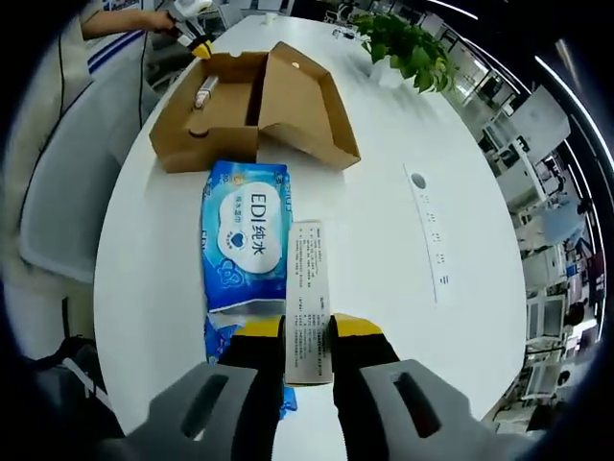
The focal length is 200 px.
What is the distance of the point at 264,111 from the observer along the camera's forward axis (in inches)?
9.24

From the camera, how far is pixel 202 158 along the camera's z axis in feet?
0.82

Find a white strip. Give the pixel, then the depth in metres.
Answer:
(429, 234), 0.333 metres

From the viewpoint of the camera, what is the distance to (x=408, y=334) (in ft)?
0.83

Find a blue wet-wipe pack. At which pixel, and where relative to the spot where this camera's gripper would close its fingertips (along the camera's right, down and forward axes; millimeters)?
[244,234], offset (-83, -47, 92)

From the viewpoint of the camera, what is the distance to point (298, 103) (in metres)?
0.31

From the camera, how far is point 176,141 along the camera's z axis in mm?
205

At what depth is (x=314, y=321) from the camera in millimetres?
108

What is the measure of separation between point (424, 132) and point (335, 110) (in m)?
0.33

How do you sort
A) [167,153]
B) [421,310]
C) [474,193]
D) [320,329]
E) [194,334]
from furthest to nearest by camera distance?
[474,193], [421,310], [167,153], [194,334], [320,329]

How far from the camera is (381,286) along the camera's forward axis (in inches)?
10.80

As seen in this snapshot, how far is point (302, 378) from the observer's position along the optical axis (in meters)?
0.09

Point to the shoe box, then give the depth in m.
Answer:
[278, 105], 0.264 m

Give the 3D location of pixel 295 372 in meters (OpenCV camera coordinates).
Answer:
(-0.007, 0.077, 0.087)

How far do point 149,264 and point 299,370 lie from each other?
0.806 feet

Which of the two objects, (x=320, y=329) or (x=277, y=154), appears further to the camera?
(x=277, y=154)

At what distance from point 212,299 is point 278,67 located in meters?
0.42

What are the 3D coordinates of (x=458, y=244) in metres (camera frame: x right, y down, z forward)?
(0.322, 0.037, 0.346)

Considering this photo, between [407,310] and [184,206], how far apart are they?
36.9 cm

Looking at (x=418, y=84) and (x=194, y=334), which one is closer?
(x=194, y=334)

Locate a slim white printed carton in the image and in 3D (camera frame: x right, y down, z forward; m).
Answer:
(307, 288), at (0.000, 0.038, 0.123)

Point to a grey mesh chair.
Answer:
(58, 202)
